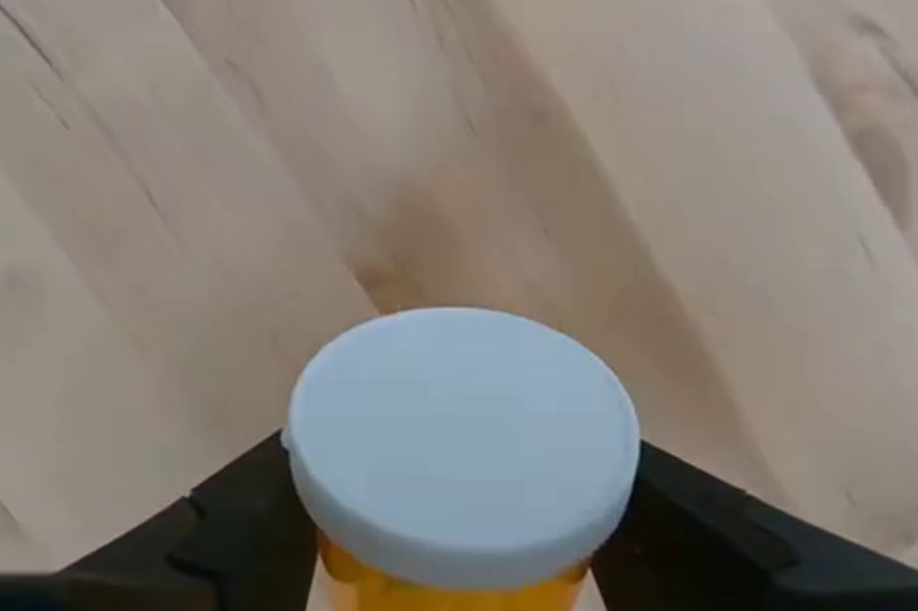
the white cap at (461, 434), width
(A) 21 millimeters
(B) 44 millimeters
(C) 93 millimeters
(D) 198 millimeters

B

Along the viewing direction, how far away is the white cap at (461, 434)?
(A) 146 millimeters
(B) 260 millimeters
(C) 81 millimeters
(D) 466 millimeters

C

